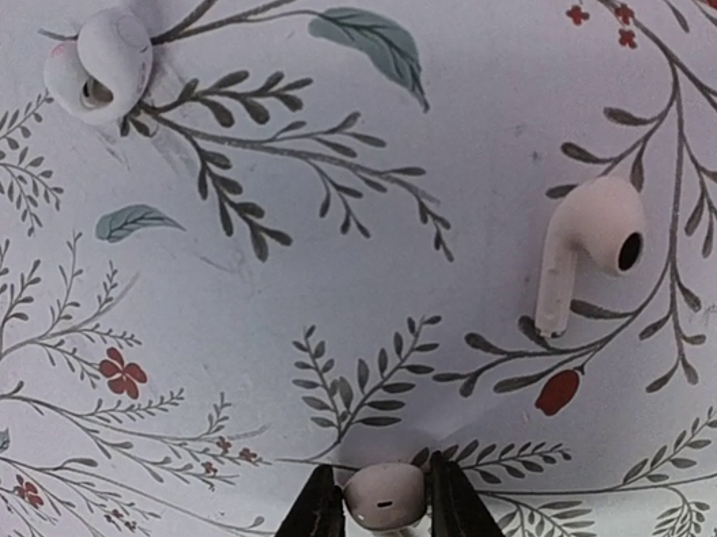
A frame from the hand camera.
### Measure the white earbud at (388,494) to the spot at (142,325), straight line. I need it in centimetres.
6.7cm.

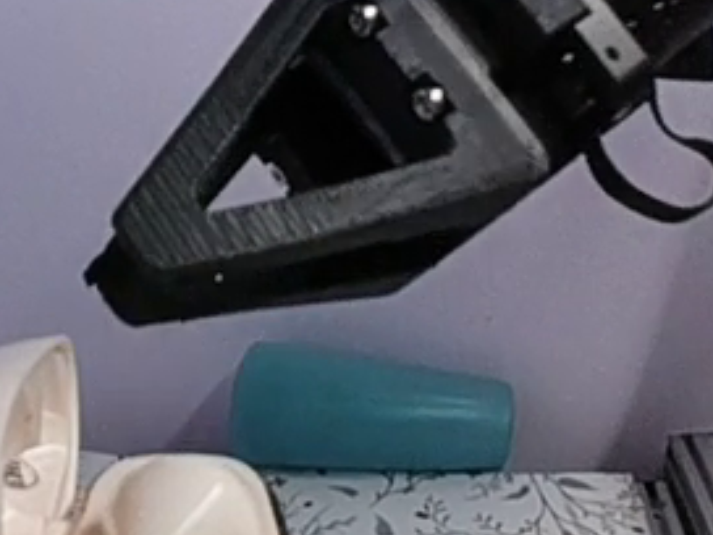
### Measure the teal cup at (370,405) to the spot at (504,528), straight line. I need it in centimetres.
14.1cm.

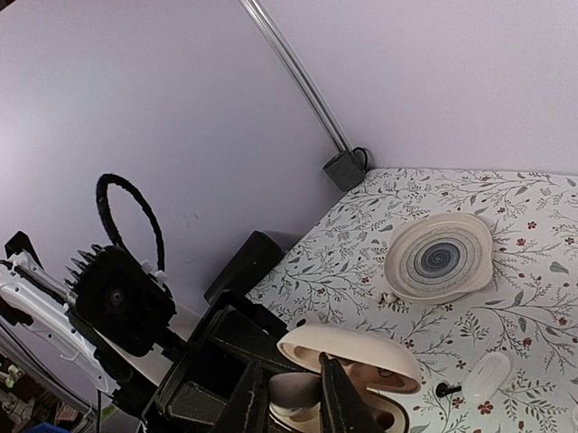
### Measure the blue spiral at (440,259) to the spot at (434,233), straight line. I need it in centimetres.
6.4cm.

